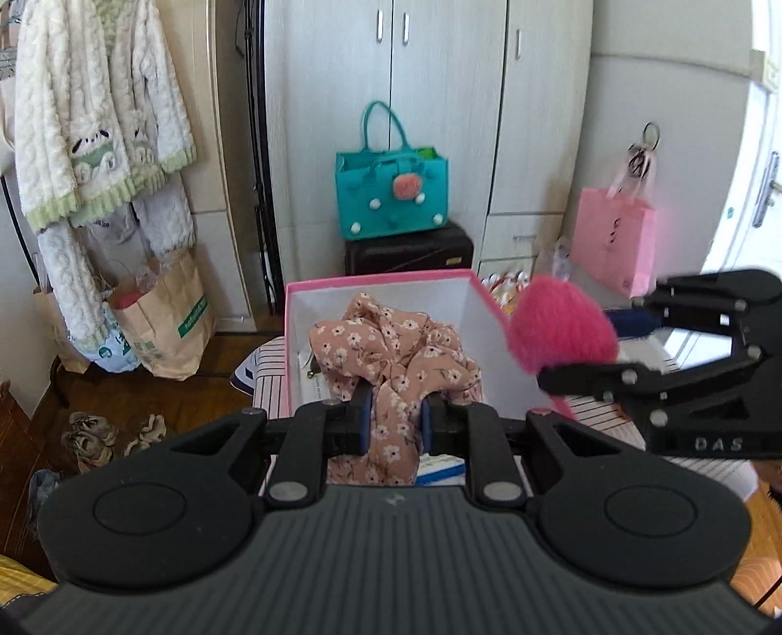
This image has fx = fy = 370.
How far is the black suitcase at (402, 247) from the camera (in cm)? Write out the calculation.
Real size ~ 35.9 cm
Opposite edges: (344, 252), (473, 243)
Size in pixels = sqrt((473 - 344)**2 + (252 - 243)**2) = 129 px
Distance from the camera = focal length * real size / size in pixels = 370 * 35.9 / 129 = 103.0 cm
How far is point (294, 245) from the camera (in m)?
1.104
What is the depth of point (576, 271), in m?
1.199
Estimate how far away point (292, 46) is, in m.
0.761
